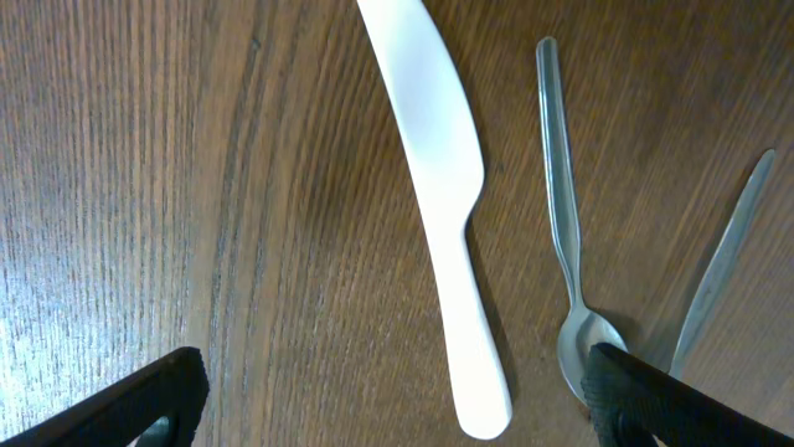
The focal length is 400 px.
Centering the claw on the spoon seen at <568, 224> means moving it 6 centimeters right and 1 centimeter up.
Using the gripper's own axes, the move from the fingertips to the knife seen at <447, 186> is 2 centimeters right, 3 centimeters up and 5 centimeters forward.
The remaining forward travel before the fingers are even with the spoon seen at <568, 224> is 6 centimeters.
